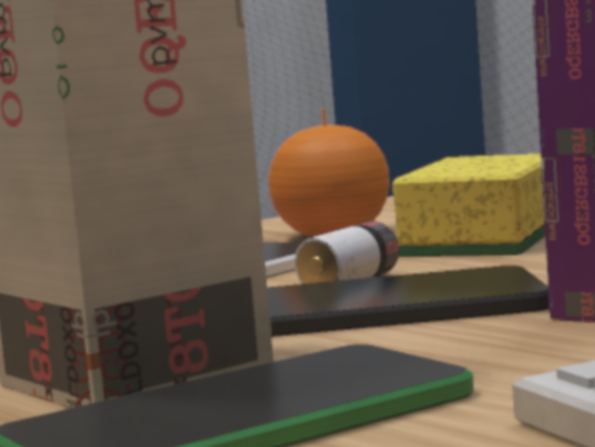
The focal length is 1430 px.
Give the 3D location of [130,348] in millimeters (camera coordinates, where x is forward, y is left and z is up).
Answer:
(473, 55, -41)

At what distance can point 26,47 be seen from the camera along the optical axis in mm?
467

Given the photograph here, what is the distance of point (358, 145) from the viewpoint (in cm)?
80.0

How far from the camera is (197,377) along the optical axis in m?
0.490

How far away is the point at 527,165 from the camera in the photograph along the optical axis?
0.743 metres

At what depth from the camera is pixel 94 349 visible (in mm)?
465

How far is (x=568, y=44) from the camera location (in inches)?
20.91

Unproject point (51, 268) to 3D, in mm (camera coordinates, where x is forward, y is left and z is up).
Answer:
(476, 81, -15)

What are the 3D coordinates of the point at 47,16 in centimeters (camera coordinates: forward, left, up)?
(45.3, 7.8, 6.5)

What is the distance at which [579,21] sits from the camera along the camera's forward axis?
0.527m

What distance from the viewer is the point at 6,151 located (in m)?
0.490

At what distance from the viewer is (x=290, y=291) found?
0.619 metres
